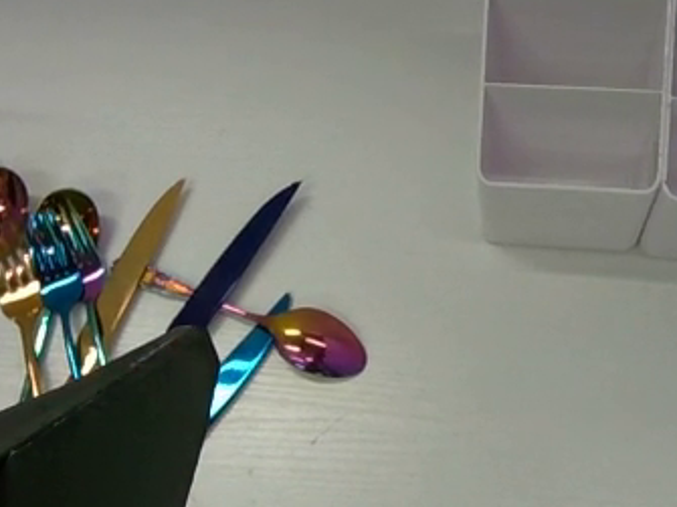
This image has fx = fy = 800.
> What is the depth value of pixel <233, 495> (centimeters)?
42 centimeters.
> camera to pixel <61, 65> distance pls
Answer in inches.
22 inches.
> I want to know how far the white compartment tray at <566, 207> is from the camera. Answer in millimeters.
410 millimeters.
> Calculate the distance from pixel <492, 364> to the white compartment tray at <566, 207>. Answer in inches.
4 inches.
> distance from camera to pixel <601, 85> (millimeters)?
457 millimeters.
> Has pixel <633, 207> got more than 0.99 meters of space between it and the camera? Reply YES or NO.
NO.
